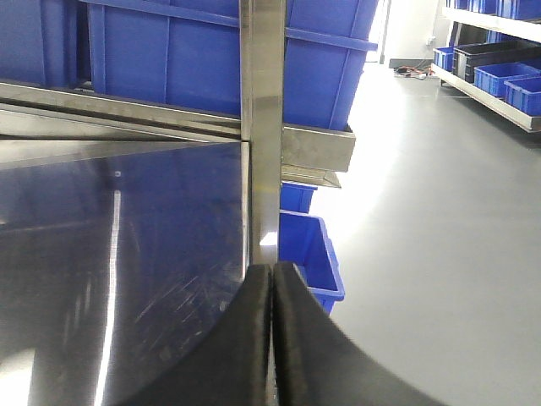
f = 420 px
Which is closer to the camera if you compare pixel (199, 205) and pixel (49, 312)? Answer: pixel (49, 312)
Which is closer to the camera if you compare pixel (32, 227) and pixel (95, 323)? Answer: pixel (95, 323)
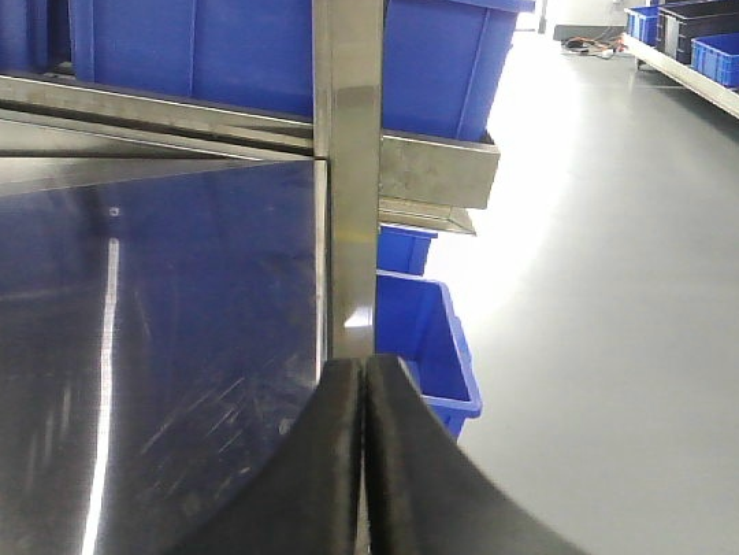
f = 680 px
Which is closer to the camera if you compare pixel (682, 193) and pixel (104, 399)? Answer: pixel (104, 399)
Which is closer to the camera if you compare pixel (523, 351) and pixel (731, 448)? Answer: pixel (731, 448)
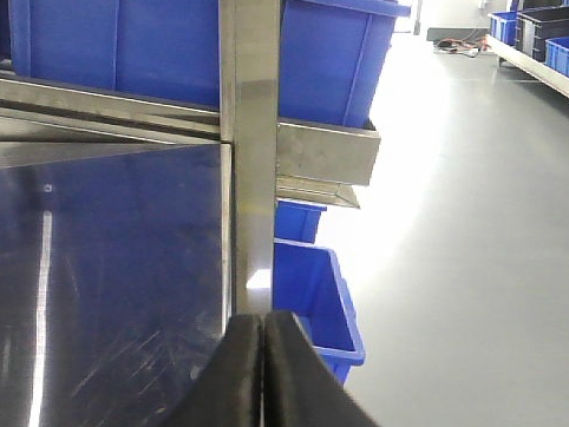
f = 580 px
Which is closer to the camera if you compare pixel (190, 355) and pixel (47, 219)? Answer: pixel (190, 355)
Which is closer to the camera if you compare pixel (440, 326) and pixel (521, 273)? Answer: pixel (440, 326)
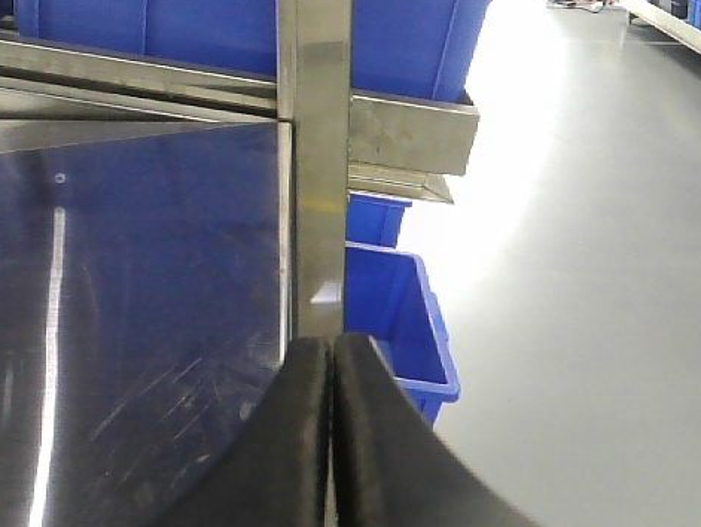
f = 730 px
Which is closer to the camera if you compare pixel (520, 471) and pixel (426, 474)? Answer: pixel (426, 474)
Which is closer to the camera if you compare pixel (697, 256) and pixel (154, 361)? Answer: pixel (154, 361)
